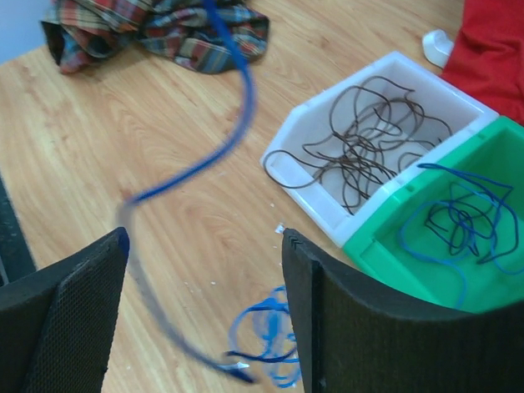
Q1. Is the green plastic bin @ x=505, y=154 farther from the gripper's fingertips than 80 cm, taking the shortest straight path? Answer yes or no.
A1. no

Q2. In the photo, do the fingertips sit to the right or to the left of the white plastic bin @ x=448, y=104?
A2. left

